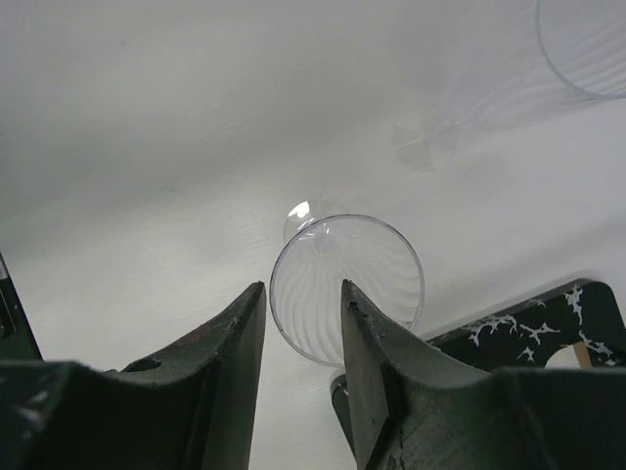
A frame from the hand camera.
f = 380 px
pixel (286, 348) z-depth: 13.4 inches
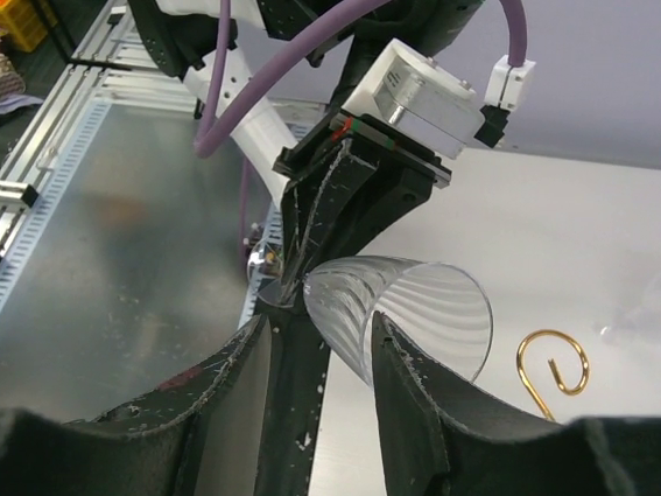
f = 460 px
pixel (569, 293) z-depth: 25.6 inches
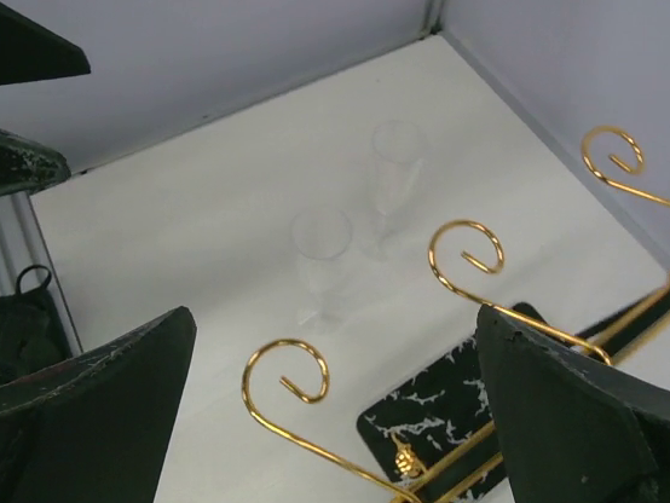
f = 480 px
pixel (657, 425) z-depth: 2.5 inches
